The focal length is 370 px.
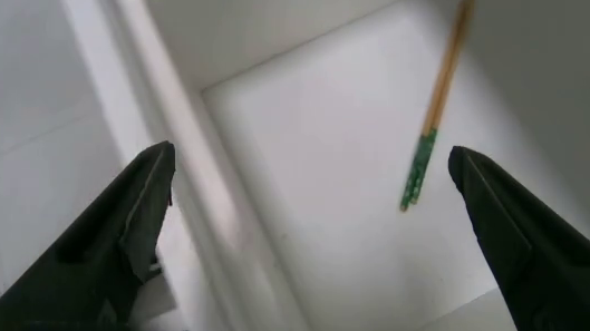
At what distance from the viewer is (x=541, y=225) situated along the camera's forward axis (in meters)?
0.09

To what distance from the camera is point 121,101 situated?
6.99 inches

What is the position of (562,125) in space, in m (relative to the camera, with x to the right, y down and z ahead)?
(0.250, -0.038, 0.345)

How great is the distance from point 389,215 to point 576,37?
265mm

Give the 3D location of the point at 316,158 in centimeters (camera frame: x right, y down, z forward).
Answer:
(2.0, -0.6, 34.4)

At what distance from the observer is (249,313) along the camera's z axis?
18.4 centimetres

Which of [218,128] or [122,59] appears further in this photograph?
[218,128]

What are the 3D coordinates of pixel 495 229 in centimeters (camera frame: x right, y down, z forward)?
(5.4, 1.7, 9.9)

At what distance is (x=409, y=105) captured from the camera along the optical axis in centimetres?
35.5

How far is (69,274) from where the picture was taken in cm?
7.1

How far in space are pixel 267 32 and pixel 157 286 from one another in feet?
1.19

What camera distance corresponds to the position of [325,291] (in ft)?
1.03

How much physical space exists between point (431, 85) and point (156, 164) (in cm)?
31.7

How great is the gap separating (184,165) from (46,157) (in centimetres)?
94.6

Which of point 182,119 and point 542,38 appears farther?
point 542,38

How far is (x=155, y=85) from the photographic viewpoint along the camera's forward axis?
22.2 centimetres

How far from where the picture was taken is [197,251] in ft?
0.53

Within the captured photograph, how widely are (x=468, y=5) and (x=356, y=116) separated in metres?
0.17

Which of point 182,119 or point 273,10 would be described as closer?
point 182,119

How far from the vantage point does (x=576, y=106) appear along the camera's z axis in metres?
0.35

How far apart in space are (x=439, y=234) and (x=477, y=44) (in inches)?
7.81
